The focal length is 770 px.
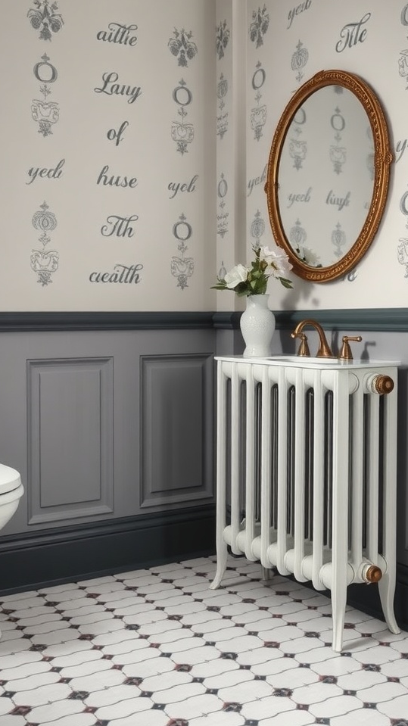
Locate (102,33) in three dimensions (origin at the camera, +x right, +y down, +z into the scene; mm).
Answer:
(-362, -1175, 2748)

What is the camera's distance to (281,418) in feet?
7.62

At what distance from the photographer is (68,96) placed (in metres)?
2.68

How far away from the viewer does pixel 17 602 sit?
100 inches

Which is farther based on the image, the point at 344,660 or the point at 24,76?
the point at 24,76

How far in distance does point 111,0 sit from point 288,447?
67.2 inches

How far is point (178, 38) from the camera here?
9.61 ft

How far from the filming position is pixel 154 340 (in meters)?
2.91

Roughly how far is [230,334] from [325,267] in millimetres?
575

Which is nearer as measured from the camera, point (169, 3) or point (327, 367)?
point (327, 367)

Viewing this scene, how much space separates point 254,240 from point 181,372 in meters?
0.58

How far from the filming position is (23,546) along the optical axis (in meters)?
2.65

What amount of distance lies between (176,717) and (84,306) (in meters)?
1.45

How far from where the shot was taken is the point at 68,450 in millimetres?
2741

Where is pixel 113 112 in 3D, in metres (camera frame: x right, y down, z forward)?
(-0.33, -0.91, 2.79)

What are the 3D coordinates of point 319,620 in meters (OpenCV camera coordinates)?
(0.35, 0.78, 2.36)

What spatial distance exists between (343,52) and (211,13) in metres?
0.80

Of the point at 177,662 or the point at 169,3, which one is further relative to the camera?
the point at 169,3

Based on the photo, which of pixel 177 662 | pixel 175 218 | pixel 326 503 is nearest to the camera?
pixel 177 662

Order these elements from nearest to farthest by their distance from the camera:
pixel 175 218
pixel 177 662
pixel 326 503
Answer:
pixel 177 662 → pixel 326 503 → pixel 175 218

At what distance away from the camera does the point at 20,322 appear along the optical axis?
2.58m

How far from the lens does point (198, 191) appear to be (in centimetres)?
302

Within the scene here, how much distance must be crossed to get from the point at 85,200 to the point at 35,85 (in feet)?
1.37
